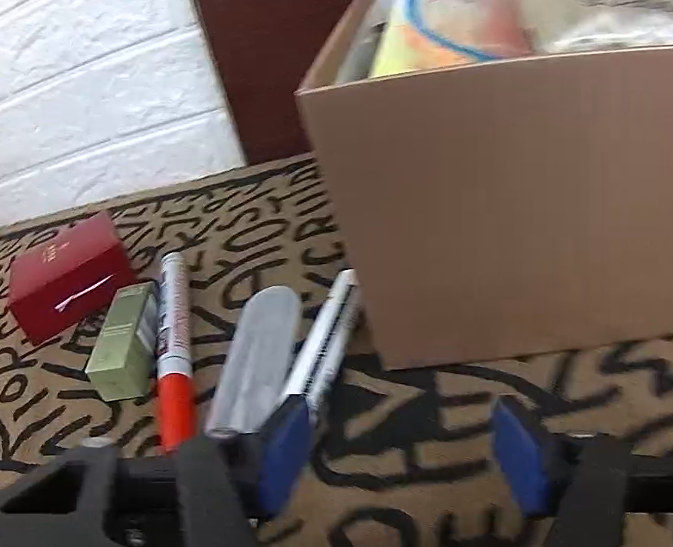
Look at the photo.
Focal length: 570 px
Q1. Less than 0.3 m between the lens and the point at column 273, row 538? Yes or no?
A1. yes

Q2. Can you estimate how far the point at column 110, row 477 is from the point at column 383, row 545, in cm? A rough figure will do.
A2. ~12 cm

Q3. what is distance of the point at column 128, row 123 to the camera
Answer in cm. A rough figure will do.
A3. ~48 cm

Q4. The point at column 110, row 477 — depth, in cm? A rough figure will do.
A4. ~8 cm

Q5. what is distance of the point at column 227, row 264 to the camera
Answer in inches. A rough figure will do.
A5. ~13 in

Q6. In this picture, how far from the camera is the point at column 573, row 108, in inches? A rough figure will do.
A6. ~6 in

